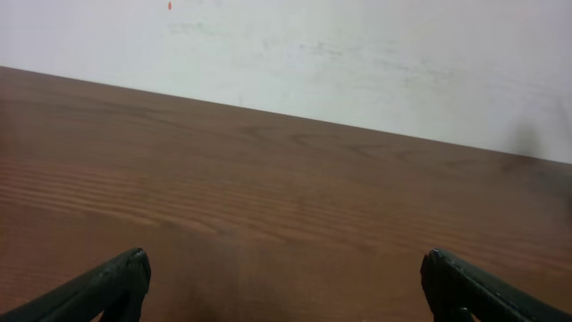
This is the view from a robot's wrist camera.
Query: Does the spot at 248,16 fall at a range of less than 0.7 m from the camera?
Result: yes
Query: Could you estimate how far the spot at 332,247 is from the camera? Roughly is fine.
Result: It's about 0.32 m away.
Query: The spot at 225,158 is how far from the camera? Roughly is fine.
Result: That's 0.43 m.
